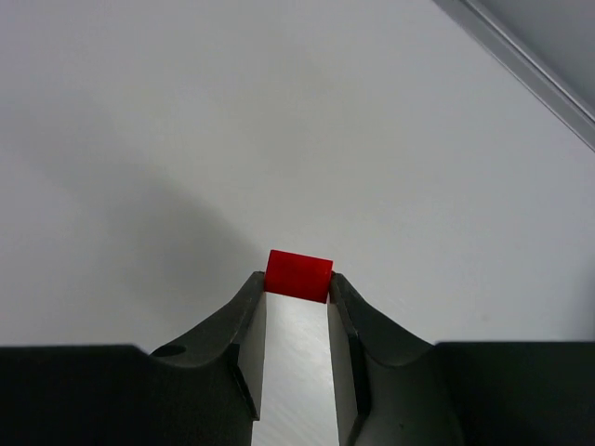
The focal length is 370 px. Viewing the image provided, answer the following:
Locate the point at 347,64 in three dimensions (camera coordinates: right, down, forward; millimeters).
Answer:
(40, -150, 336)

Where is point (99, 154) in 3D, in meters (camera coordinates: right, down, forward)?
(-0.161, -0.058, 0.287)

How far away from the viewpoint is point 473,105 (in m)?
0.354

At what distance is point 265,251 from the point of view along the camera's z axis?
0.983 feet

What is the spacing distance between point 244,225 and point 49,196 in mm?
149

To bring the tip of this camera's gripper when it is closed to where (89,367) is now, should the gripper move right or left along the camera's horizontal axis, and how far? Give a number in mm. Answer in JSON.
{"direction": "left", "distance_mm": 17}

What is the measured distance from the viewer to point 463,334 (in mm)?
320

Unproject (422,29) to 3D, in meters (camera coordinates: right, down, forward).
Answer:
(0.116, -0.195, 0.355)

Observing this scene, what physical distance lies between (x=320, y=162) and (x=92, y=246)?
194 mm

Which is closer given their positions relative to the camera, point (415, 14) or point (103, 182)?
point (103, 182)

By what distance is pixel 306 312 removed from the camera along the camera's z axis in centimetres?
29.8

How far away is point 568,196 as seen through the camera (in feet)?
1.177

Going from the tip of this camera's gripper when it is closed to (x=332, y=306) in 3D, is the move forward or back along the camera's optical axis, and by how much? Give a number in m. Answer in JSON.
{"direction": "back", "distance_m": 0.031}

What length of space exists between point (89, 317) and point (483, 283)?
1.078 feet

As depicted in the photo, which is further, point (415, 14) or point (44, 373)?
point (415, 14)

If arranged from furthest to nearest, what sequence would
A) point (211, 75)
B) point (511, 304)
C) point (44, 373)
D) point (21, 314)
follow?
point (511, 304) → point (211, 75) → point (21, 314) → point (44, 373)

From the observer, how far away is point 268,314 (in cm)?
29.3

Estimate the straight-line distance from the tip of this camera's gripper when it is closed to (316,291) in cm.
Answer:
2.0

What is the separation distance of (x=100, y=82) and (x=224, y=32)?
11.2 cm

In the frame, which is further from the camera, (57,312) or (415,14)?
(415,14)

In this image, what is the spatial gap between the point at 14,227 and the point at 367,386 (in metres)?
0.310

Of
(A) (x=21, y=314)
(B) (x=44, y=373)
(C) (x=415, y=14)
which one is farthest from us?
(C) (x=415, y=14)

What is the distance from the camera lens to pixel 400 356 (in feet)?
0.221

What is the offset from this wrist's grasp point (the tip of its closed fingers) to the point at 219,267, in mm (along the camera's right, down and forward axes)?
(-64, 10, 143)

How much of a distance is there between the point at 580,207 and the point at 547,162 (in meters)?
0.056

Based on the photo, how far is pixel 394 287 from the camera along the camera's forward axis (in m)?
0.315

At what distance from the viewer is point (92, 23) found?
30.0 cm
